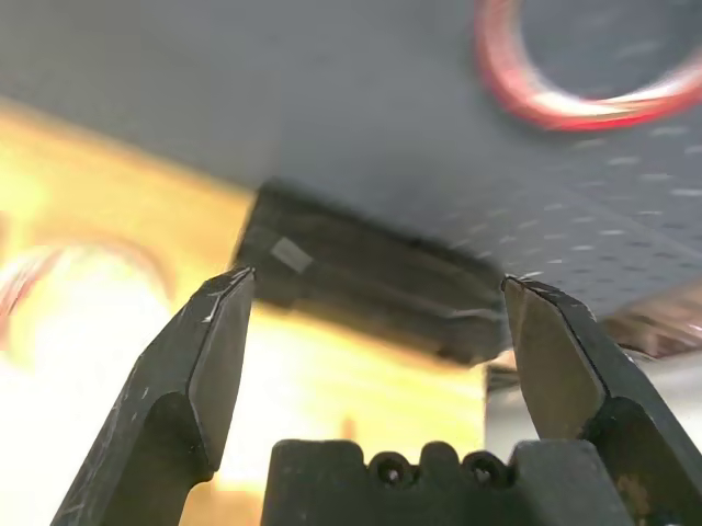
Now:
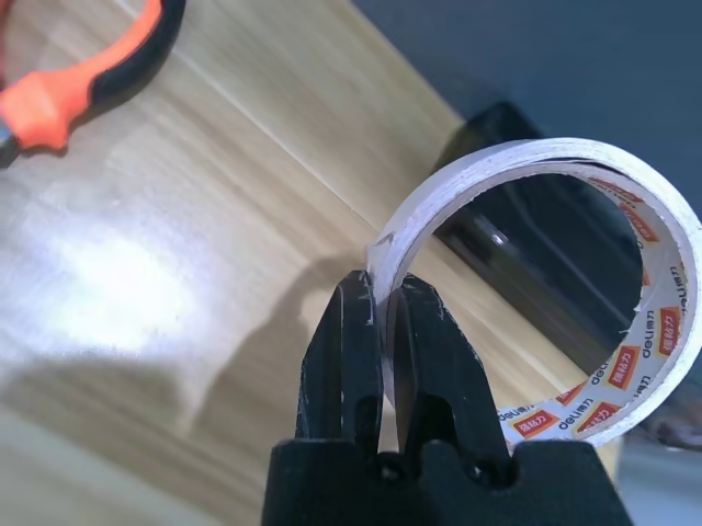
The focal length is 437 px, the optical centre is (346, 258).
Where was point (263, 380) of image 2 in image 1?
hidden
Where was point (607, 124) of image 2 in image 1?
[349, 180]
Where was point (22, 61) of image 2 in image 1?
out of view
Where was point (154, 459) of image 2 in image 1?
out of view
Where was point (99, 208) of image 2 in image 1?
out of view
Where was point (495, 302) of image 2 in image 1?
[329, 341]
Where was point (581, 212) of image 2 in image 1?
[372, 245]
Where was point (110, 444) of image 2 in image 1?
out of view
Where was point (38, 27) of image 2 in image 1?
out of view
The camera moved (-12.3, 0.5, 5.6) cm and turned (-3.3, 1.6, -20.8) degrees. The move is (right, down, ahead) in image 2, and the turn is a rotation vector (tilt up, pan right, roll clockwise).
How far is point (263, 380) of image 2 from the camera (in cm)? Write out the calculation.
In image 1: hidden, so can't triangulate
Depth ≈ 17.2 cm
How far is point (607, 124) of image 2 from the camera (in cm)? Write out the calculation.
In image 1: (349, 180)
Lens distortion: small
Without the rotation = (349, 180) rotated by (3.3, -1.6, 20.8) degrees = (369, 158)
Disparity in x = 369 − 607 = -238 px
Pixels from centre = 369 − 346 = 23 px
Depth = (focal length × move right − pixels from centre × move ahead) ÷ disparity = (437 × (-12.3) − 23 × 5.6) ÷ (-238) = (-5375.1 − 128.8) ÷ (-238) = -5503.9 ÷ (-238) = 23.1 cm
